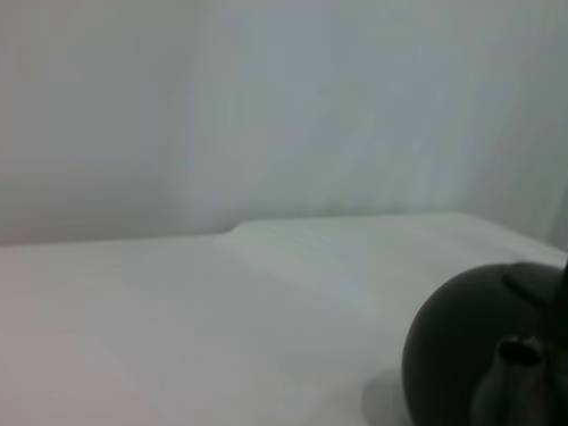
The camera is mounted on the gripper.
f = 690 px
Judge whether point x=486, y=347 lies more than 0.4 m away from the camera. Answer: no
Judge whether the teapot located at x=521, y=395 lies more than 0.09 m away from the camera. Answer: yes
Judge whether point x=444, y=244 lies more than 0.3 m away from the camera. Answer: yes
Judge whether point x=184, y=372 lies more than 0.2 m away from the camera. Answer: yes
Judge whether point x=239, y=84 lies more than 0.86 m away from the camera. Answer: no
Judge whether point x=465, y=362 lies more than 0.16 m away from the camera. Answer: yes
